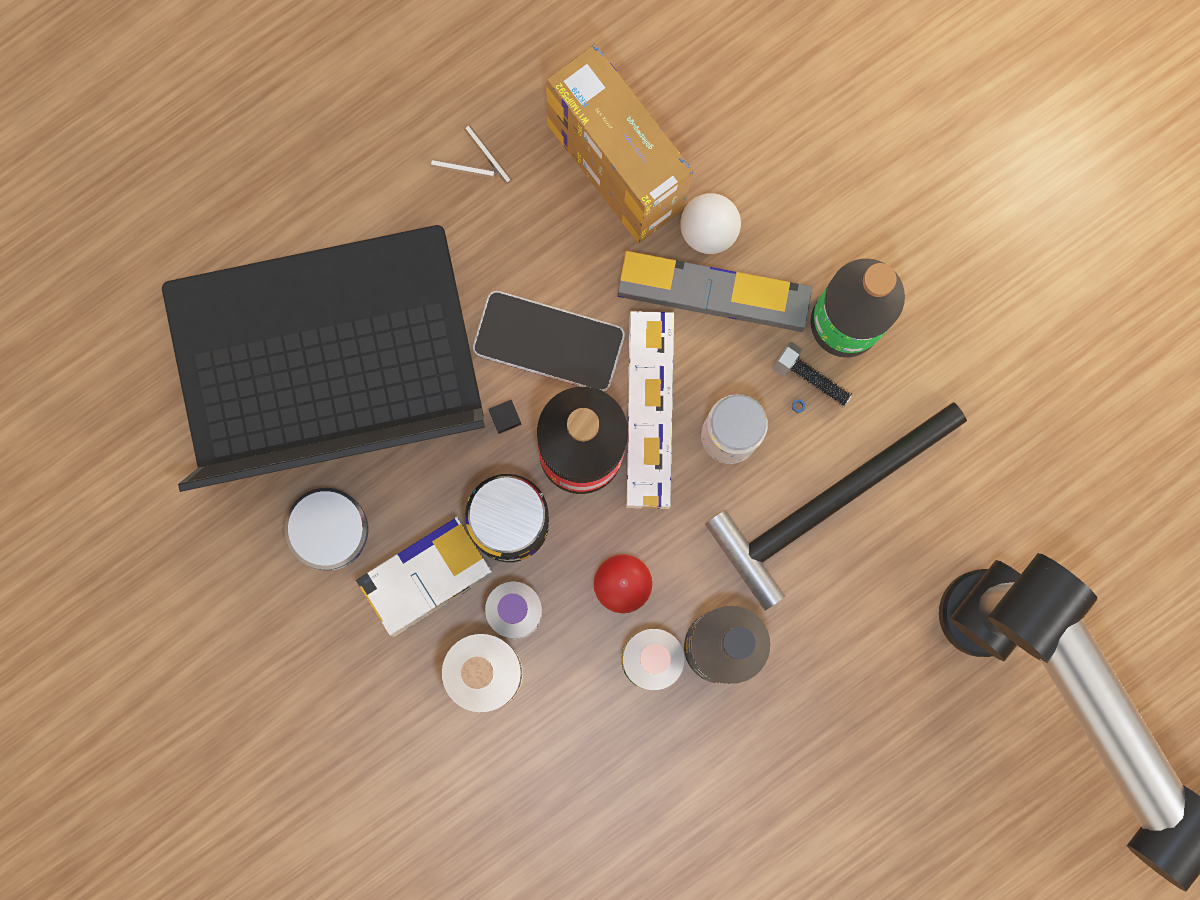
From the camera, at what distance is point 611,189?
8.829ft

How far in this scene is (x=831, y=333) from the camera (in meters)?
2.67

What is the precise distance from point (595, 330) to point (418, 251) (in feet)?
0.67

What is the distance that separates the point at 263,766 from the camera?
2.73 metres

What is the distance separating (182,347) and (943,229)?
0.81 metres

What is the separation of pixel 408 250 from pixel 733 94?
385 millimetres

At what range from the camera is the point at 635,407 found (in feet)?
8.95

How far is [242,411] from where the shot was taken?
2751 millimetres

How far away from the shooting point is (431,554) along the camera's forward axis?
8.788 feet

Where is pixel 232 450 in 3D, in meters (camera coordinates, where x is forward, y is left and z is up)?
(2.747, 0.384, -0.001)

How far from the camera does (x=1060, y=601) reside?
2394 mm

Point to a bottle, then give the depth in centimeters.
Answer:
(727, 645), 244.9 centimeters

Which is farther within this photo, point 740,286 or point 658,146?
point 740,286

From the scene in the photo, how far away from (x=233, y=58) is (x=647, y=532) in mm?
670

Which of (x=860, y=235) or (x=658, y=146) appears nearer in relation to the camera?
(x=658, y=146)

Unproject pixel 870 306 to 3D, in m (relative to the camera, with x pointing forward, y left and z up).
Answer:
(2.546, -0.262, 0.139)

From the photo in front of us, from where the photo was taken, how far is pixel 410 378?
2.76m
